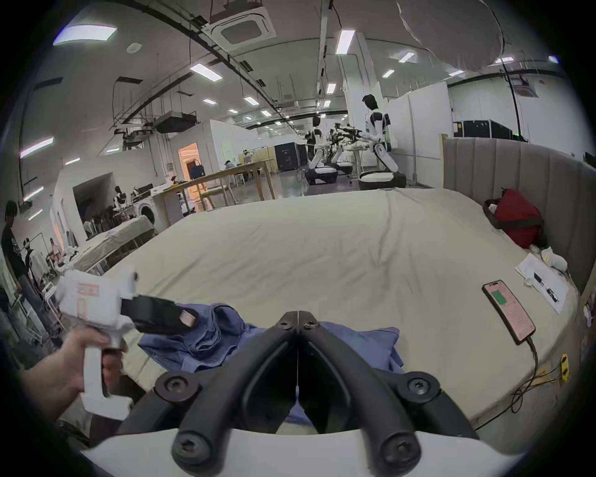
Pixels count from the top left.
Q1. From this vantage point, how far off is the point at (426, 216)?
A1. 22.1in

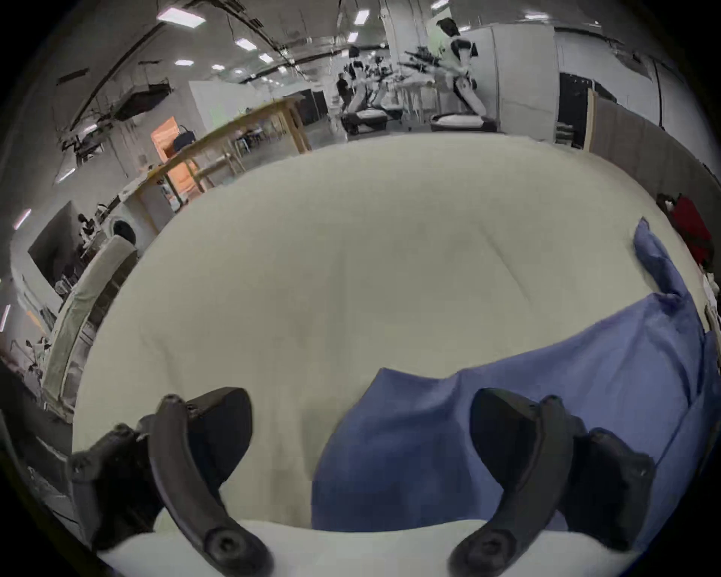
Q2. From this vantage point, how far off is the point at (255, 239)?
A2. 12.5in

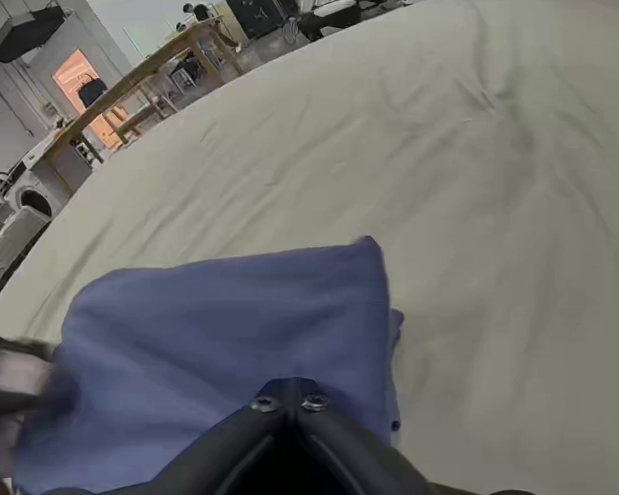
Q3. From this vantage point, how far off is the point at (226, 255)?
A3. 10.2in

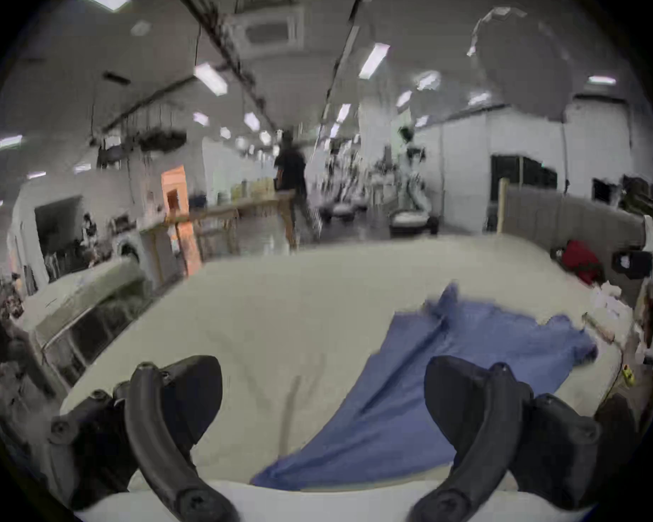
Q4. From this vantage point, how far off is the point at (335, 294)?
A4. 26.5in

